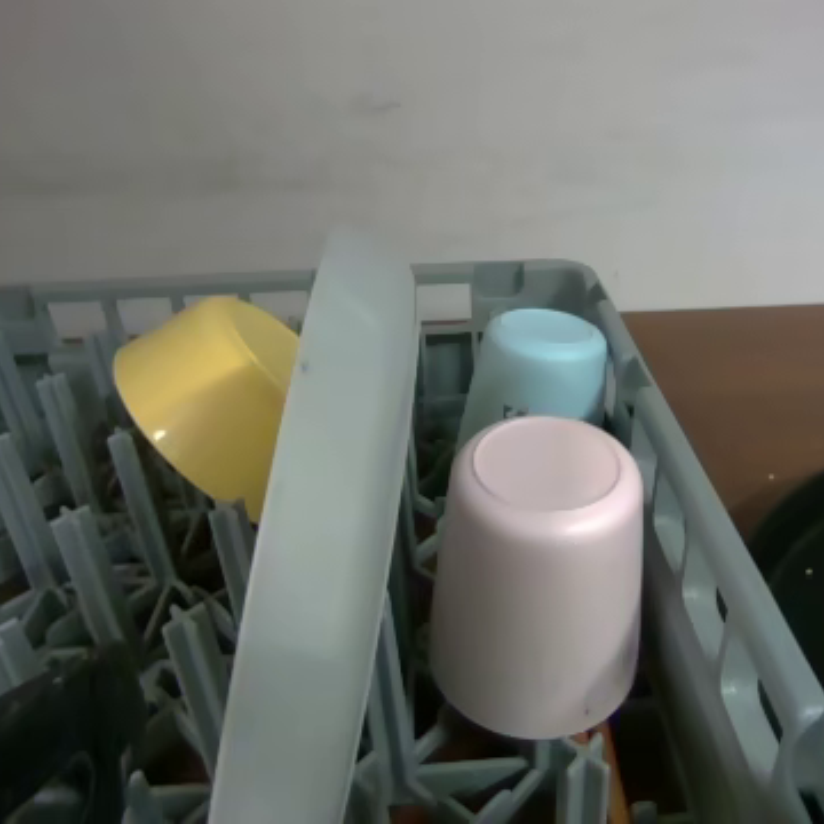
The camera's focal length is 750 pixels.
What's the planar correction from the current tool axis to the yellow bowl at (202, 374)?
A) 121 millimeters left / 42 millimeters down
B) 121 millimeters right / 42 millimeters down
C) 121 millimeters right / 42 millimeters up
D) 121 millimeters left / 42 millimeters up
A
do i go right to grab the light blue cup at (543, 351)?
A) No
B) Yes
B
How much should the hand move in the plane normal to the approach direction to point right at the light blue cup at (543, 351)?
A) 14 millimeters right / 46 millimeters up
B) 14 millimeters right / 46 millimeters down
B
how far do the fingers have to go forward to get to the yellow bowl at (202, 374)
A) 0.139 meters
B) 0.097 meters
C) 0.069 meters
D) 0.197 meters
D
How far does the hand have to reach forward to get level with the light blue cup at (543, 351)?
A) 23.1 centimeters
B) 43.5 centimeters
A
